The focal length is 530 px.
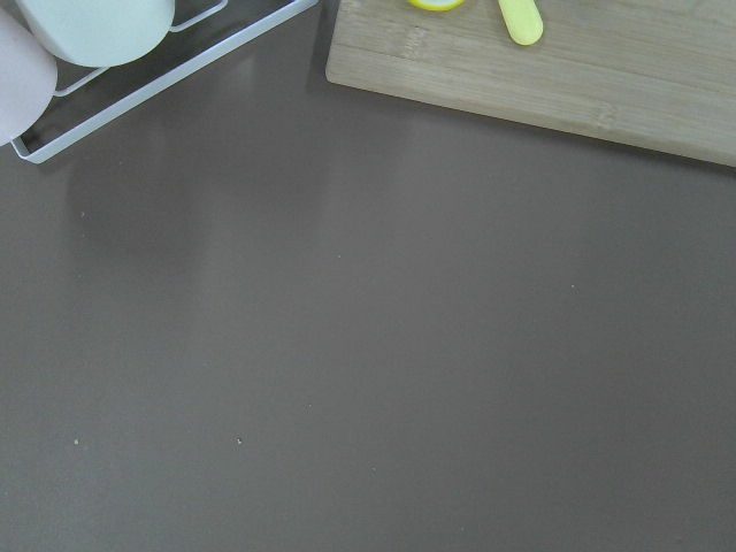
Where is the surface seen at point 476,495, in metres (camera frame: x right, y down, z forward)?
(0.073, 0.145, 0.359)

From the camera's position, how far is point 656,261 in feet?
1.190

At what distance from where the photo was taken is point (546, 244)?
0.363m

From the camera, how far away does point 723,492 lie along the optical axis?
0.359 metres

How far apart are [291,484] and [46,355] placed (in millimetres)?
186

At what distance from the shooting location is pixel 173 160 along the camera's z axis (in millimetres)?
363

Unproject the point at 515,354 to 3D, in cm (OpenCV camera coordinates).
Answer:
(9.9, 5.1, 36.1)

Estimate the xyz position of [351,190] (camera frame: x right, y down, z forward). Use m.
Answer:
(-0.012, -0.060, 0.363)

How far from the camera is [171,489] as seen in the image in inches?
14.10

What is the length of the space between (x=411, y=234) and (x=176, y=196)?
0.528 feet

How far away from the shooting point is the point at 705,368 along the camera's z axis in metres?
0.361

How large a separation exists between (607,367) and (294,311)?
8.45 inches

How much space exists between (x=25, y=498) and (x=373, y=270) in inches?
10.99

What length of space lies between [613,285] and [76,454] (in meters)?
0.379

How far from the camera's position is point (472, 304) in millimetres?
362

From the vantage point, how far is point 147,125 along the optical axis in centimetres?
36.4

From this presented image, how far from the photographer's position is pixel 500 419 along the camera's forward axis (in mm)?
360

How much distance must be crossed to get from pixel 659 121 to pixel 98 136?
1.234 ft
